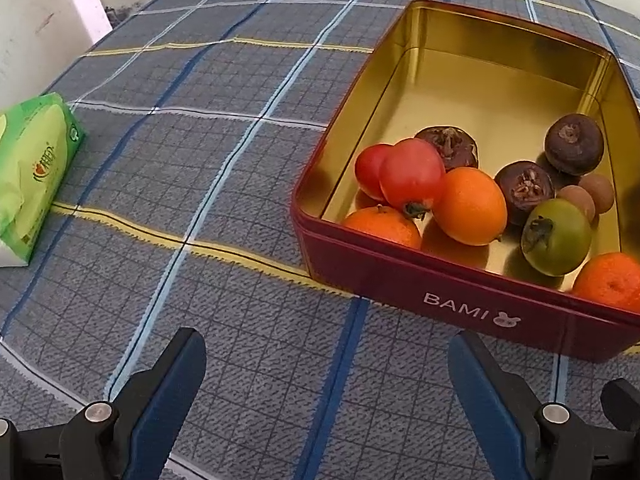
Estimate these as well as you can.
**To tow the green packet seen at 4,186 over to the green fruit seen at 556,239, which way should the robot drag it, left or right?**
right

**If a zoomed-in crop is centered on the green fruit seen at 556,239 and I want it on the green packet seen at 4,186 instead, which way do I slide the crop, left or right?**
left

